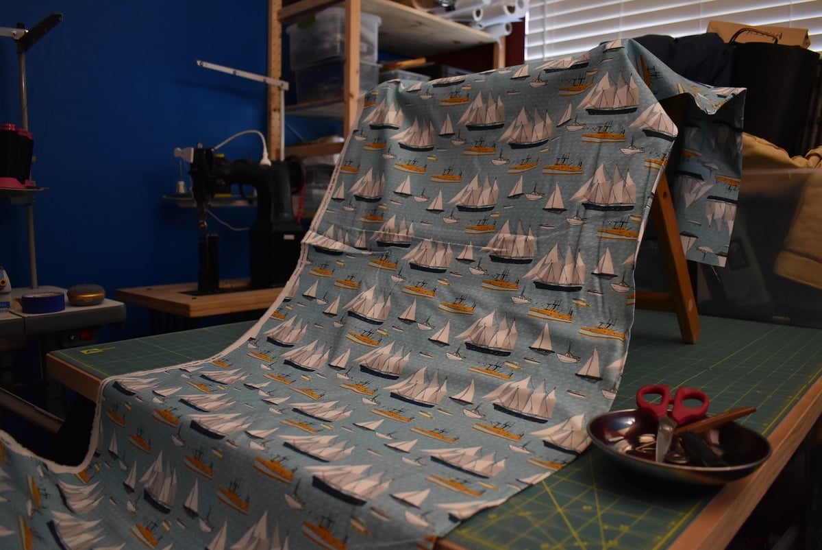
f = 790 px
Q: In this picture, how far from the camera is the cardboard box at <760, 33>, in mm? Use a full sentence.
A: The distance from the camera to the cardboard box at <760, 33> is 1900 mm.
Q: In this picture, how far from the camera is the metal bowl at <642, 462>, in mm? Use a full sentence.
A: The distance from the camera to the metal bowl at <642, 462> is 863 mm.
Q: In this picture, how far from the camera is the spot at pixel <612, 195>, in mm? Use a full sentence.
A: The distance from the camera to the spot at pixel <612, 195> is 1198 mm.
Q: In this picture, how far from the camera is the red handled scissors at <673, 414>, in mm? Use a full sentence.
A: The distance from the camera to the red handled scissors at <673, 414> is 968 mm.
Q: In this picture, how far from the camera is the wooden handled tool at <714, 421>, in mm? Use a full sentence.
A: The distance from the camera to the wooden handled tool at <714, 421> is 939 mm.
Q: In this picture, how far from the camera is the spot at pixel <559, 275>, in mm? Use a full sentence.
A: The distance from the camera to the spot at pixel <559, 275> is 1200 mm.
